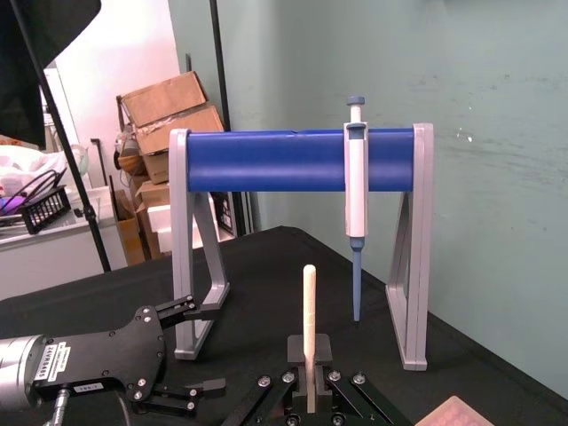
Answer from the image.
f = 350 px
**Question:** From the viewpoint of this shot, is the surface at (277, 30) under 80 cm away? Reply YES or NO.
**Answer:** NO

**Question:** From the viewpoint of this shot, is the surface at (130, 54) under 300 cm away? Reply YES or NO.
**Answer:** YES

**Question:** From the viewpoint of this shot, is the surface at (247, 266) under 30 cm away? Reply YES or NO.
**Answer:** NO

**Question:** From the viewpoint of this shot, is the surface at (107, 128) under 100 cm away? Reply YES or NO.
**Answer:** NO

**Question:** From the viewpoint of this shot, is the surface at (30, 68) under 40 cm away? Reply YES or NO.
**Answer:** NO

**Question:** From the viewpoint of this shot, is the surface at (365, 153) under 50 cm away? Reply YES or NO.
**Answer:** YES

